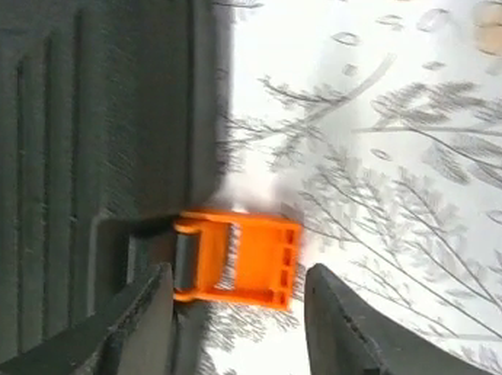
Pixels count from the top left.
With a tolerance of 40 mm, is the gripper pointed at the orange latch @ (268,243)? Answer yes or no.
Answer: no
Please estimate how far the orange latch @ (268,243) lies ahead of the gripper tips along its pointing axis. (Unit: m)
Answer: approximately 0.056 m
